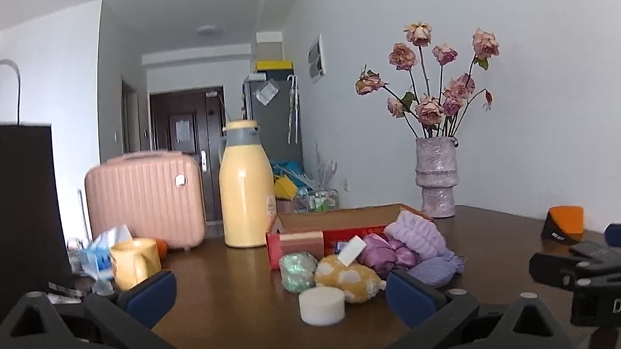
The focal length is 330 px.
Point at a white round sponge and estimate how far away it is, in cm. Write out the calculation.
Pixel: (322, 305)
Endpoints: (299, 306), (344, 306)
Size in pixels = 344 - 299 = 45 px
Physical size ≈ 5.7 cm
Depth = focal length * physical size / size in pixels = 330 * 5.7 / 45 = 41.8 cm
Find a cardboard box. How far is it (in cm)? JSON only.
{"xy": [315, 233], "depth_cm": 52.7}
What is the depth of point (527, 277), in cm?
41.1
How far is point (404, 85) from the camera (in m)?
1.41
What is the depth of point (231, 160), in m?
0.81
